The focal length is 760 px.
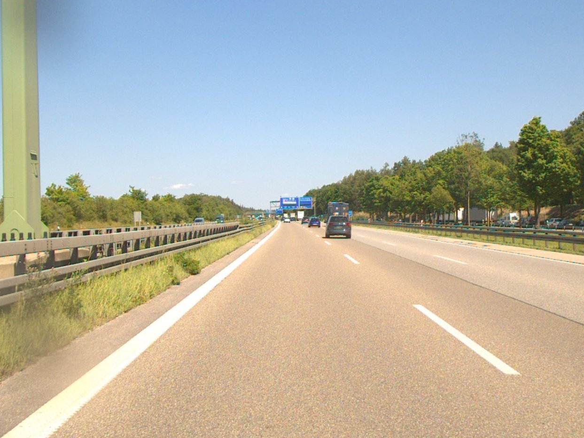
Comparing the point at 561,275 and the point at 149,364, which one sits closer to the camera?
the point at 149,364

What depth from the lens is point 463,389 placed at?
6.64 m

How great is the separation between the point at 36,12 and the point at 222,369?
8717 mm

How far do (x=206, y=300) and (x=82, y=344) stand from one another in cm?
477

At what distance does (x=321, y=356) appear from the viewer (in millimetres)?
8255

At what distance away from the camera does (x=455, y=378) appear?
7.02m

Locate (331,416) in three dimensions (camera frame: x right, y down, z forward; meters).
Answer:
(0.30, 1.42, 5.71)

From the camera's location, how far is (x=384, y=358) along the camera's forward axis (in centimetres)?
803

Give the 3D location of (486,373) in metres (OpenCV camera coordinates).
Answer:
(1.88, 1.42, 7.29)

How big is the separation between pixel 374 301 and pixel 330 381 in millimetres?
6773

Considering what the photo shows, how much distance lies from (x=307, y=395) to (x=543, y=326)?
5.17 metres

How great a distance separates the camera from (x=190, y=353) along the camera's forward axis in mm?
8234

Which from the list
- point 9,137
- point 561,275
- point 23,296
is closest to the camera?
point 23,296

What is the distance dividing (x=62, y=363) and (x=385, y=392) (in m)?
3.38

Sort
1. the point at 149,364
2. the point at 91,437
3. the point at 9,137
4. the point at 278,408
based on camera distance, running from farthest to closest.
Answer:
the point at 9,137, the point at 149,364, the point at 278,408, the point at 91,437

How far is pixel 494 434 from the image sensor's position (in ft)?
17.1

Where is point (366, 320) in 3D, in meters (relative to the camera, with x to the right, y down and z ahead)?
(1.08, 1.40, 10.98)

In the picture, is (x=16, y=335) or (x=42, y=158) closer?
(x=16, y=335)

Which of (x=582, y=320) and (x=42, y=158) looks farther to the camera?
(x=42, y=158)

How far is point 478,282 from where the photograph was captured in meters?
17.3

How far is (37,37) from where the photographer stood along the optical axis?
13.5 meters

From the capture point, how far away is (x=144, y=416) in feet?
18.7

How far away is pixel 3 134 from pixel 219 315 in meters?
4.87
